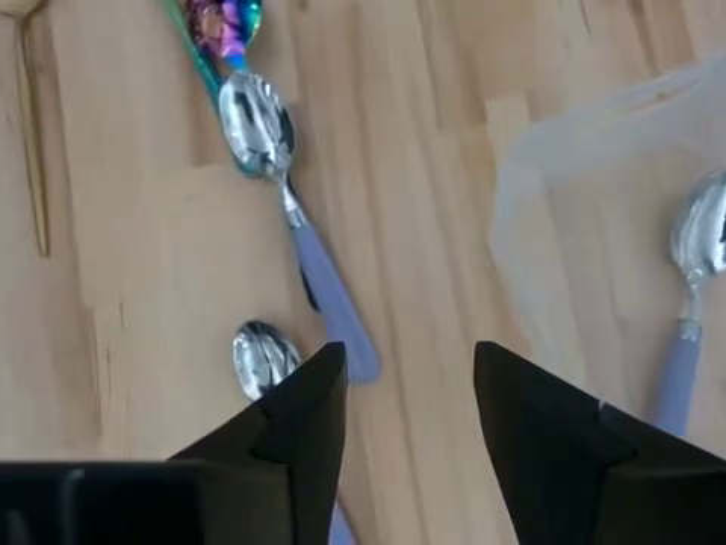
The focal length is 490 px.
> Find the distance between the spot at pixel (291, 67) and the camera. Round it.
The scene depth at the spot at pixel (291, 67) is 11 inches.
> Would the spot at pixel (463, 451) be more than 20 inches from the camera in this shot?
No
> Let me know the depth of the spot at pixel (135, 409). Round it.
The spot at pixel (135, 409) lies at roughly 10 inches from the camera.
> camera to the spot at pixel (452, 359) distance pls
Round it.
The spot at pixel (452, 359) has a depth from the camera of 10 inches.
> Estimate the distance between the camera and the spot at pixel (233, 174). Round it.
The spot at pixel (233, 174) sits 10 inches from the camera.
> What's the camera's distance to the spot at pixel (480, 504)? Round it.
In camera coordinates, the spot at pixel (480, 504) has a depth of 10 inches.
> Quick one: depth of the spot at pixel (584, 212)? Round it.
The spot at pixel (584, 212) lies at roughly 10 inches from the camera.
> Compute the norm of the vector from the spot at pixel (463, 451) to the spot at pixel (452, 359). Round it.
A straight line from the spot at pixel (463, 451) to the spot at pixel (452, 359) would be 2 inches long.
